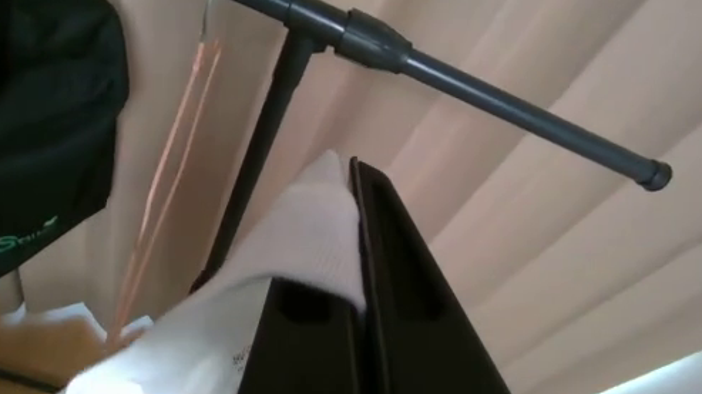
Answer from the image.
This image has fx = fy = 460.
[INFO] pixel (204, 236) observed depth (inches): 38.6
[INFO] depth to pixel (90, 179) (inches): 26.6
[INFO] pixel (188, 34) depth (inches): 25.8
[INFO] nearer item, pixel (30, 288) vs pixel (360, 51): pixel (360, 51)
